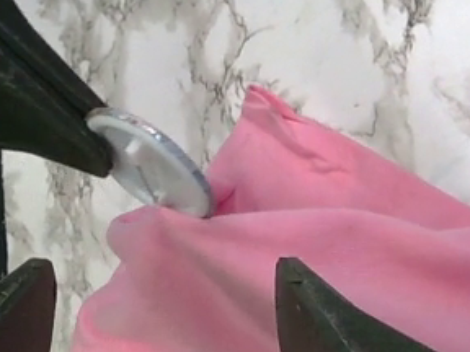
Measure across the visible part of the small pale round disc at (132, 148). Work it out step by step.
Physical span ≈ 4.1 cm
Edge pixels: (94, 111), (202, 218)
Span in pixels = sqrt((202 - 94)^2 + (218 - 111)^2) = 152 px
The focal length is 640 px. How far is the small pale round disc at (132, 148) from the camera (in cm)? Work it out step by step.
Distance from the camera = focal length * physical span / span in pixels = 640 * 4.1 / 152 = 17.3 cm
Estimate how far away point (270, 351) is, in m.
0.290
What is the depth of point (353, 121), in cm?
31.4
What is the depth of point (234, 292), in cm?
31.2
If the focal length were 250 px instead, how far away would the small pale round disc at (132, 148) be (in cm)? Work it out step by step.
Distance from the camera = focal length * physical span / span in pixels = 250 * 4.1 / 152 = 6.7 cm
